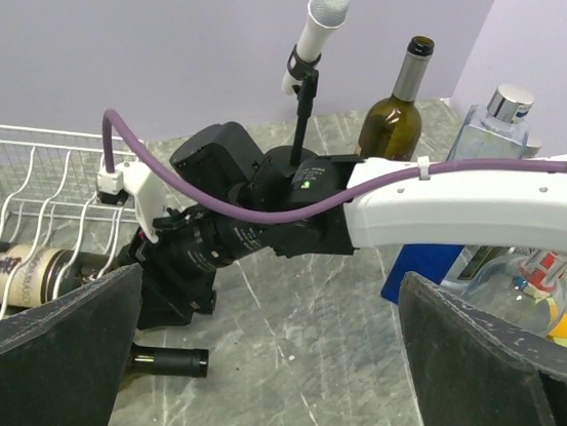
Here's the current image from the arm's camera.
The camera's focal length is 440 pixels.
<question>As seen in the photo, which lies farther from the camera: the surface at (337,86) or the surface at (428,304)? Return JSON.</question>
<answer>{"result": "surface at (337,86)"}</answer>
<question>Report the point-to-point distance between the surface at (121,93) and the surface at (173,357). [centimetres] Return JSON.</question>
<answer>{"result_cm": 43.5}</answer>
<question>Of the surface at (135,387) and the surface at (453,365), which is a longer way from the camera? Return JSON.</question>
<answer>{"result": "surface at (135,387)"}</answer>
